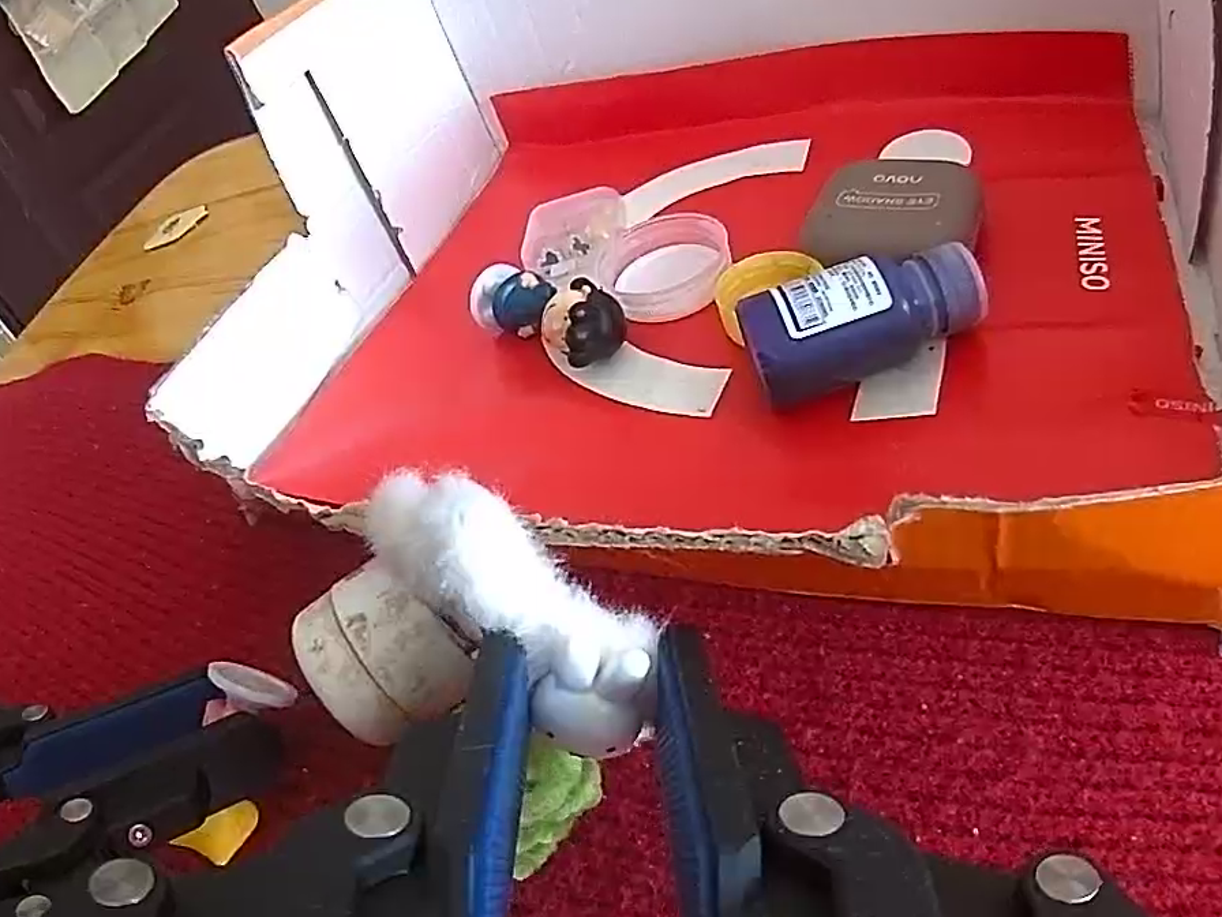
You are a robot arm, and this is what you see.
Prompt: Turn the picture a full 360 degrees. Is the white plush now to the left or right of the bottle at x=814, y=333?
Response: Left

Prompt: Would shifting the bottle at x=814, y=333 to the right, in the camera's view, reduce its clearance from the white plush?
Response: No

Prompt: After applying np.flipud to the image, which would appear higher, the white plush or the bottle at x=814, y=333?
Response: The white plush

